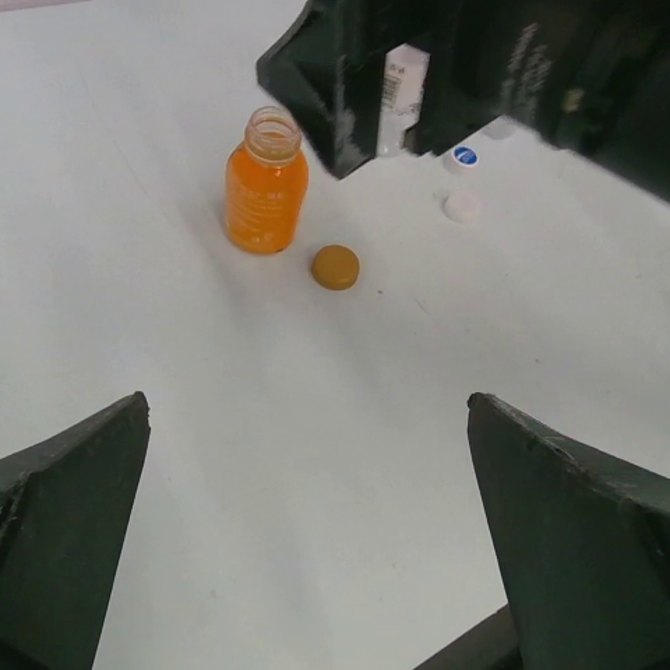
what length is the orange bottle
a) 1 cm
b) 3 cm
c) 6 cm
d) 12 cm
d) 12 cm
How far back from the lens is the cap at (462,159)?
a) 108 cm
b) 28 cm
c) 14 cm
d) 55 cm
d) 55 cm
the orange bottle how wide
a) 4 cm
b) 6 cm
b) 6 cm
